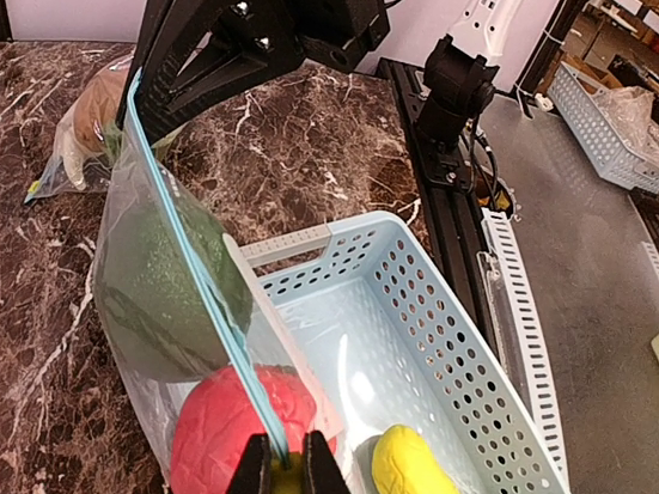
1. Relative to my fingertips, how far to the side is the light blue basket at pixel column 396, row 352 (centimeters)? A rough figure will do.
right 10
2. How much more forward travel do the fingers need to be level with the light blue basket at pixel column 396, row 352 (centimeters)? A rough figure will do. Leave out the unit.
20
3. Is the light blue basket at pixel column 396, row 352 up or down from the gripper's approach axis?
down
